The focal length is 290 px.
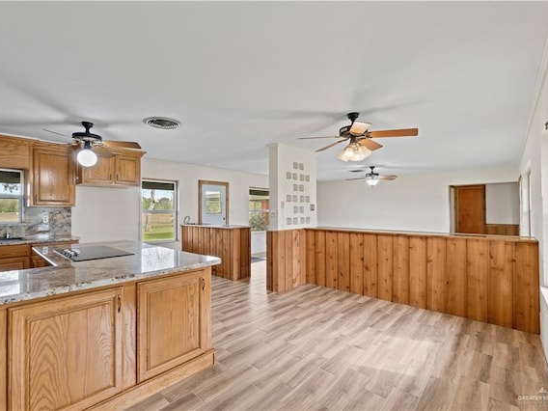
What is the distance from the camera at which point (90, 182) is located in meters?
4.22

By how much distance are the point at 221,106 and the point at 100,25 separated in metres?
1.36

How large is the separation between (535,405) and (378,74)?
8.10 ft

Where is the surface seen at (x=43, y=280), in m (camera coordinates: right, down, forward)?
(-1.35, 0.44, 1.65)

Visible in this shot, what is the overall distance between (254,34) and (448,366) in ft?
9.37

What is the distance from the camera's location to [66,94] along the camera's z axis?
246cm

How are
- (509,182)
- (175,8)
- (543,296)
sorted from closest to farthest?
(175,8) < (543,296) < (509,182)

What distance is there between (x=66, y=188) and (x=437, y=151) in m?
6.09

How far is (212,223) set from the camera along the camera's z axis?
6.88 m

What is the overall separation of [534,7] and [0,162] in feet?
17.4

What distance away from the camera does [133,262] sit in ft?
7.12

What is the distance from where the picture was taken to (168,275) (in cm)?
208

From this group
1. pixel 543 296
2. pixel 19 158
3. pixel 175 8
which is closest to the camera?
pixel 175 8

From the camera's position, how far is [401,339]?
9.47 feet

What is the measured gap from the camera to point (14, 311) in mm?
1445

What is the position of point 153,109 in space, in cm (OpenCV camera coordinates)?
(-123, -98, 291)

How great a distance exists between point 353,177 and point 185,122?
20.9 feet

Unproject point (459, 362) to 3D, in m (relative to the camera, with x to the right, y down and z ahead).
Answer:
(1.54, 1.30, 2.46)

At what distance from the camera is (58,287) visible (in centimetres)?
153

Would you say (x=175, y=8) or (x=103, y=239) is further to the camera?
(x=103, y=239)

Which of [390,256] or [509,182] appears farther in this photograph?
[509,182]

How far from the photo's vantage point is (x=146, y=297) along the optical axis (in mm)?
1966
